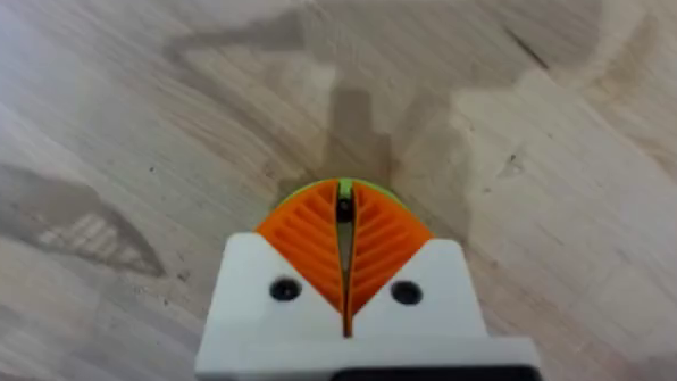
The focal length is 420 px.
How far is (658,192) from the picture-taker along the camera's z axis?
22.0cm

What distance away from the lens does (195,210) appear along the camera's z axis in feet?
0.74

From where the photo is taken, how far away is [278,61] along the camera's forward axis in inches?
7.92

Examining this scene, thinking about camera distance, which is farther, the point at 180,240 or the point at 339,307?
the point at 180,240

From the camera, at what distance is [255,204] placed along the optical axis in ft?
0.73

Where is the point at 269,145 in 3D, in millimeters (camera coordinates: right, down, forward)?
(-35, -23, 213)

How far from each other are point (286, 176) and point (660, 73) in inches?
7.50

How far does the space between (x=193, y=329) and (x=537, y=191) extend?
21.1cm

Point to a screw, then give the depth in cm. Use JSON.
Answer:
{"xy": [343, 208], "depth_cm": 19.1}

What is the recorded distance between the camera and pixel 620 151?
214 millimetres

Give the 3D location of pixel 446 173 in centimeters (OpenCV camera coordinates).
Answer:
(5.6, -0.9, 21.7)

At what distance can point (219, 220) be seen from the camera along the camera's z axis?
22.7cm

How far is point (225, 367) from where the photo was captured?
110 millimetres

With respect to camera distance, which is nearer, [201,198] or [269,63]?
[269,63]

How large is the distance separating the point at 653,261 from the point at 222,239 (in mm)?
240

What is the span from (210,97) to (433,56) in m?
0.11

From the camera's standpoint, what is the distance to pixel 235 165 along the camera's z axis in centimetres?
21.7

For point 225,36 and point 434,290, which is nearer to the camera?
point 434,290
